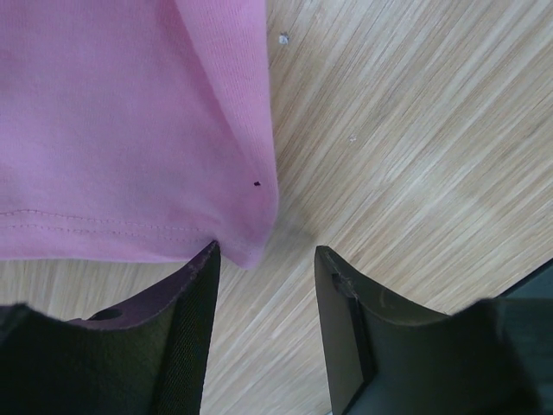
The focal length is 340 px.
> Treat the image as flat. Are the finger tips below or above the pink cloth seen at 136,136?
Below.
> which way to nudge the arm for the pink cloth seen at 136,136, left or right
Left.
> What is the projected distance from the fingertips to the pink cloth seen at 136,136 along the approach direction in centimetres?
Approx. 0.9 cm.
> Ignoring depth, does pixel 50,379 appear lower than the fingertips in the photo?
Yes.
